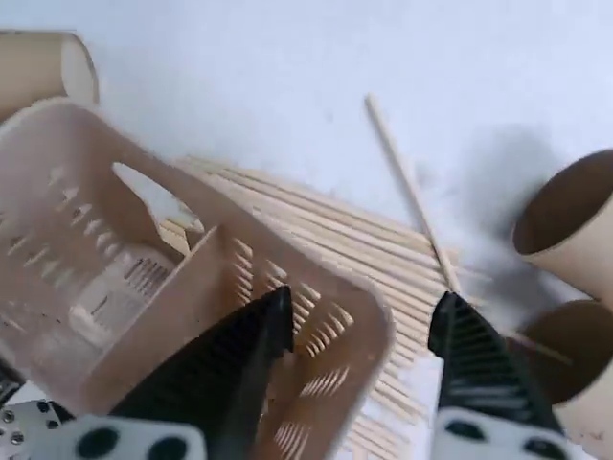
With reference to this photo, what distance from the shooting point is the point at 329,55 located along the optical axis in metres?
0.288

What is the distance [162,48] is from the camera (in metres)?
0.302

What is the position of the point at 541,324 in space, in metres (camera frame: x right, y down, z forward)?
(0.138, 0.058, 0.266)

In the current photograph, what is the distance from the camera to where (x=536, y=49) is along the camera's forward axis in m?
0.273

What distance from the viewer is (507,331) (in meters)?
0.270

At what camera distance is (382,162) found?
0.281m

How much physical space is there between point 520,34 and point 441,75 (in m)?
0.055

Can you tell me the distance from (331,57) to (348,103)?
0.109 feet

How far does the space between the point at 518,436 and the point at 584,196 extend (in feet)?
0.713

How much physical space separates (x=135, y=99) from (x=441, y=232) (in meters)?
0.226

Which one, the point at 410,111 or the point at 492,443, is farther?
the point at 410,111

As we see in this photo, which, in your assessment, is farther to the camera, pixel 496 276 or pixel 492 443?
pixel 496 276

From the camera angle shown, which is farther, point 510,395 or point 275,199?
point 275,199

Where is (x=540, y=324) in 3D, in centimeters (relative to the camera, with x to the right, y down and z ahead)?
(13.8, 5.8, 26.6)

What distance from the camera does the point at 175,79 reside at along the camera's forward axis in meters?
0.299

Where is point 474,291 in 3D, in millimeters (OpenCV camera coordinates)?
(100, 39, 272)

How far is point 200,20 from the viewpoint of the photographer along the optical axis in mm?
300

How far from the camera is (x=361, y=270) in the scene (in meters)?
0.279

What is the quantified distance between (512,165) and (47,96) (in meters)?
0.284

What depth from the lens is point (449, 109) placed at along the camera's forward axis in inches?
10.91

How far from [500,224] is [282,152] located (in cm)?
14.7
